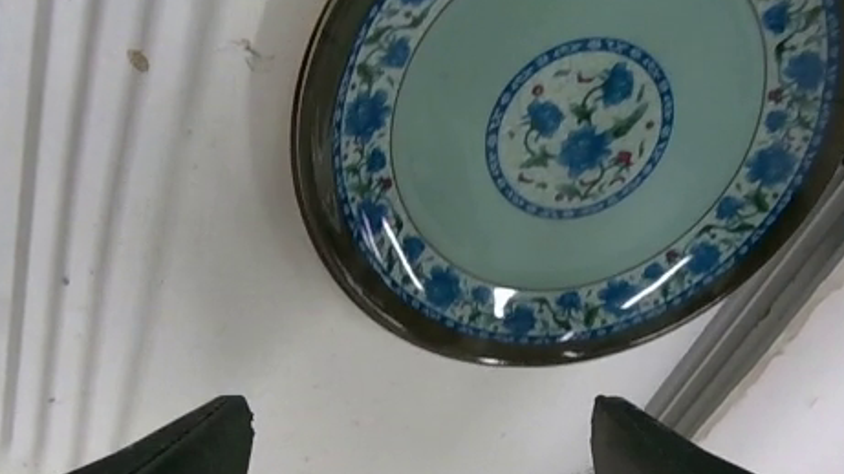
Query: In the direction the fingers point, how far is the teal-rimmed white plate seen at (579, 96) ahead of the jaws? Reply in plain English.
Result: Something like 8.7 cm.
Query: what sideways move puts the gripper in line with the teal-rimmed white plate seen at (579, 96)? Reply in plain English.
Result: Roughly 4.2 cm right for the teal-rimmed white plate seen at (579, 96).
